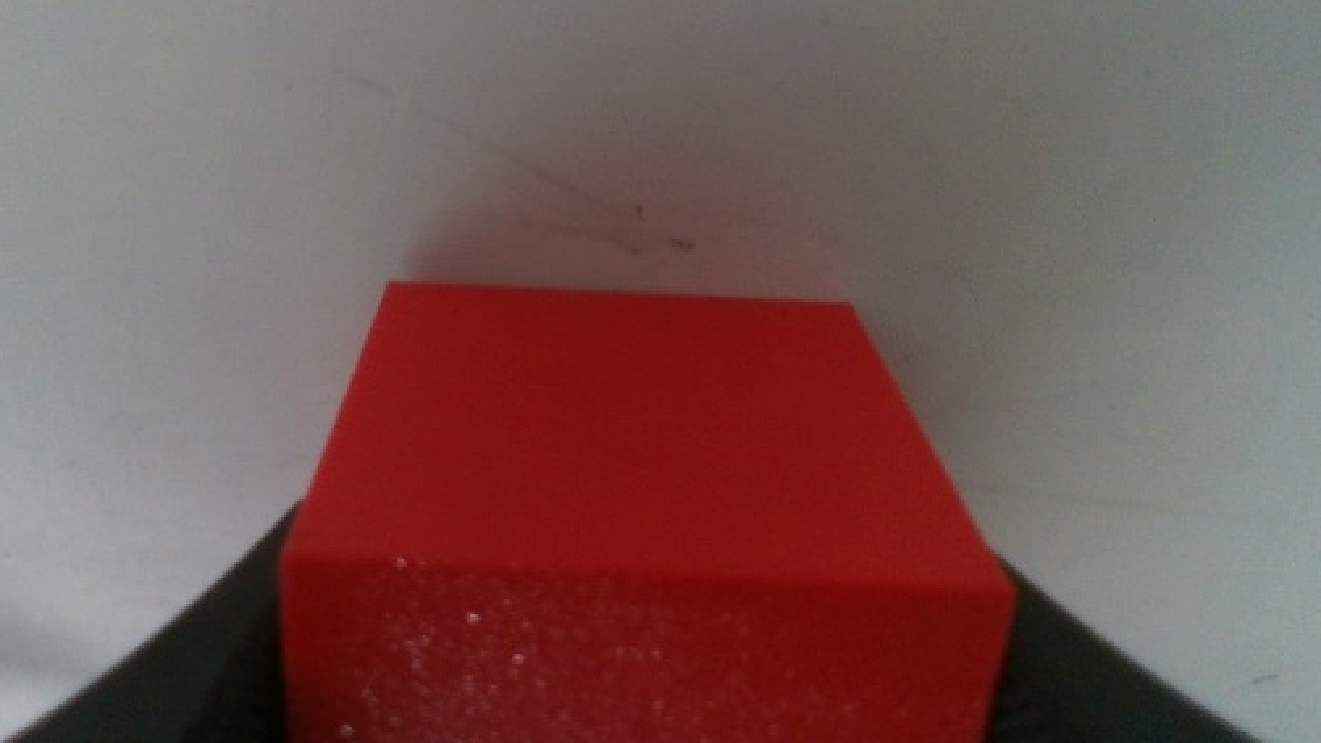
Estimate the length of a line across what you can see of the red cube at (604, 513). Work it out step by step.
Physical span ≈ 4.8 cm
Edge pixels: (298, 513), (967, 513)
Span in the image = 967 - 298 = 669 px
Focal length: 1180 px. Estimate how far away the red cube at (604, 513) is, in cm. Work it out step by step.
Depth = focal length * physical span / span in the image = 1180 * 4.8 / 669 = 8.5 cm
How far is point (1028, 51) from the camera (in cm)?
10.5
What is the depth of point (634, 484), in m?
0.087
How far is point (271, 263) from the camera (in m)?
0.118
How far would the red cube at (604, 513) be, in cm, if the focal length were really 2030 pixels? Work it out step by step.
Depth = focal length * physical span / span in the image = 2030 * 4.8 / 669 = 14.6 cm
